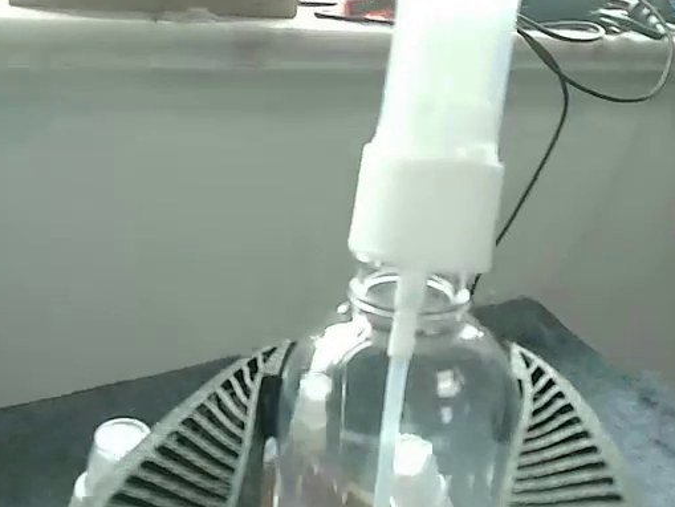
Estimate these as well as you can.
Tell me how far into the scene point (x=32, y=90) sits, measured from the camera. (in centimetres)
Looks like 36.8 centimetres.
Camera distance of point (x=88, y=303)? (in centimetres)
Around 43.9 centimetres.
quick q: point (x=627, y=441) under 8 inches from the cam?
No.
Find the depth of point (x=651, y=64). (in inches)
I'd estimate 20.6 inches.
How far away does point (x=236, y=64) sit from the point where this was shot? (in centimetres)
Approximately 38.7 centimetres.
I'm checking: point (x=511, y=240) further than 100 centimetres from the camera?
No.
